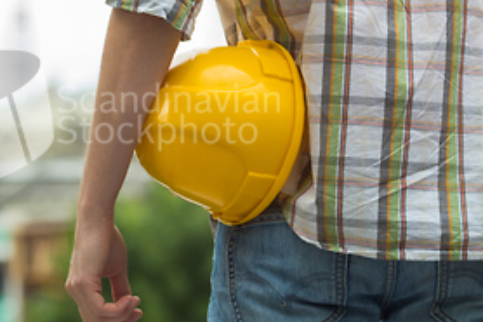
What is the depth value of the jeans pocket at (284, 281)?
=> 1.63 metres.
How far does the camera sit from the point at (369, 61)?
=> 1.62 metres.
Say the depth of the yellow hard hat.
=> 1.63 metres.
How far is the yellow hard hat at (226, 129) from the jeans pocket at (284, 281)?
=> 0.20 metres.
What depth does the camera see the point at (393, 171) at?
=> 1.61 metres.
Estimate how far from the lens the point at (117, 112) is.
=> 1.65 metres.
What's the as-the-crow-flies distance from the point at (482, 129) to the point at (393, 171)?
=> 0.12 metres.
